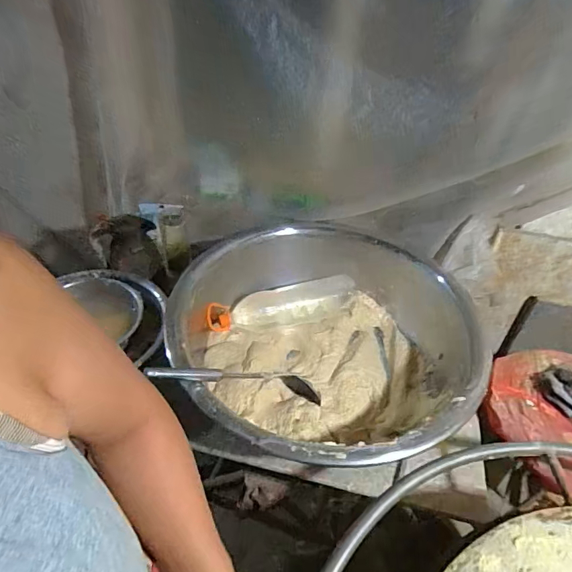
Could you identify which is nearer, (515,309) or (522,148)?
(522,148)

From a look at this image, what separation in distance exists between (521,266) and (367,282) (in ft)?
1.204

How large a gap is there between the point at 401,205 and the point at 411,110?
0.696ft

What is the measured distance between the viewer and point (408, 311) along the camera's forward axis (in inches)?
40.31

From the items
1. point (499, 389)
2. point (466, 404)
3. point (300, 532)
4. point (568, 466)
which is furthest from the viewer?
point (300, 532)

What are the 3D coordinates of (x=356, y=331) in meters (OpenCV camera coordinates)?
(0.168, 0.108, 1.015)

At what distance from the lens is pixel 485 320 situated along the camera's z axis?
110.9 cm

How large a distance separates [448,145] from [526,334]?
55.2 cm

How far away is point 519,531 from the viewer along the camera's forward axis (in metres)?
0.511

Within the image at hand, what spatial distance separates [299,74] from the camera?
88.2 centimetres

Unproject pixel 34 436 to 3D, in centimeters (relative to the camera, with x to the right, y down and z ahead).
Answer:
(-13.6, 8.1, 22.9)

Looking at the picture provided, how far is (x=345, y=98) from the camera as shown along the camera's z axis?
0.865 metres

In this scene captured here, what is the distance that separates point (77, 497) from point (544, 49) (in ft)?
3.082

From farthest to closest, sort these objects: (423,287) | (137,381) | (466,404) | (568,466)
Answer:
(423,287)
(568,466)
(466,404)
(137,381)

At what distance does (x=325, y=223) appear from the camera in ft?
3.469

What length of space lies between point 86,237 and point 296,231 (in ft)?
1.637

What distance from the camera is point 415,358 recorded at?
950mm

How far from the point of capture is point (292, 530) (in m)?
1.266

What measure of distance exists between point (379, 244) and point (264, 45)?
0.503 m

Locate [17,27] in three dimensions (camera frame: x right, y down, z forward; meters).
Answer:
(-0.604, -0.583, 0.956)

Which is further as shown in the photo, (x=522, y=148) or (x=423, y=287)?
(x=423, y=287)

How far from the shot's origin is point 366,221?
3.374 ft

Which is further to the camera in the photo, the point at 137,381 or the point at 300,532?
the point at 300,532
